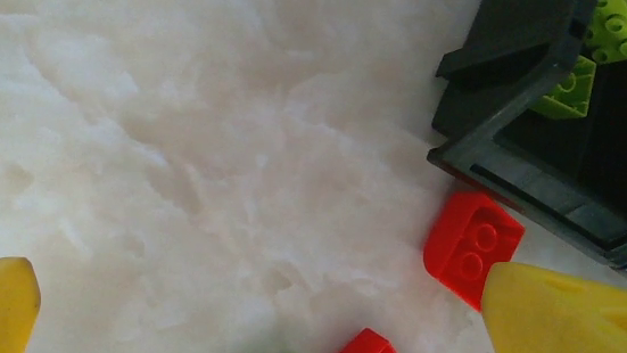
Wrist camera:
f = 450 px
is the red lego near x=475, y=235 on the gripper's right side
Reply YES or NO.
YES.

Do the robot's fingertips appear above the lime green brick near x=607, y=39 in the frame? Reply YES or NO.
NO.

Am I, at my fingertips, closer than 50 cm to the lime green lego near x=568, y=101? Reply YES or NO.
YES.

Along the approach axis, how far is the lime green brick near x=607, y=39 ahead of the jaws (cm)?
Around 18.5 cm.

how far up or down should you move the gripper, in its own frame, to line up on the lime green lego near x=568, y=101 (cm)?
Down 2.5 cm.

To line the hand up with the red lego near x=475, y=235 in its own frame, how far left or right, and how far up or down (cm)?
Right 10.4 cm / down 7.2 cm.

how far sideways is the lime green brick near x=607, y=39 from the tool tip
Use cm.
Right 20.2 cm.

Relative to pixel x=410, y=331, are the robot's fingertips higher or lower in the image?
Higher.

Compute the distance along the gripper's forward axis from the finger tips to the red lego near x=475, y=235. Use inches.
Around 3.9 in.

